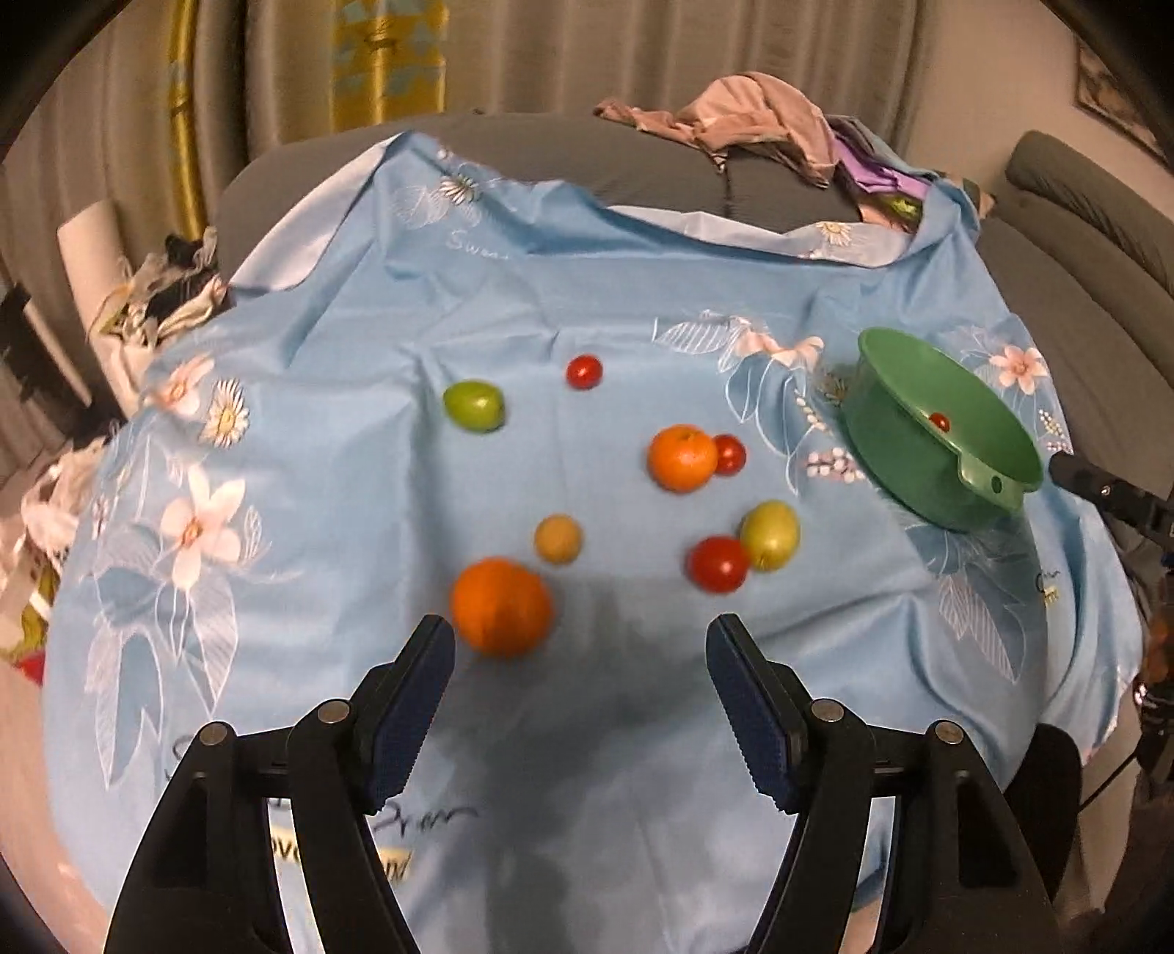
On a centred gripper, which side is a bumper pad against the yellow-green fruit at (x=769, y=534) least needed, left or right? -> left
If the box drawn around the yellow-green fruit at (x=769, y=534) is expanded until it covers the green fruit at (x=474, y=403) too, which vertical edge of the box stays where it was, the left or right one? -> right
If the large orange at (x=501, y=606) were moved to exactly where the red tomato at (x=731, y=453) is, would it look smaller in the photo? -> yes
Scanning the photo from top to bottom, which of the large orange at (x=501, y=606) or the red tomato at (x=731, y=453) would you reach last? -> the large orange
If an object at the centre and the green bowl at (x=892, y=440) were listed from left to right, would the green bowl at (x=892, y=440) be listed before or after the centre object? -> after
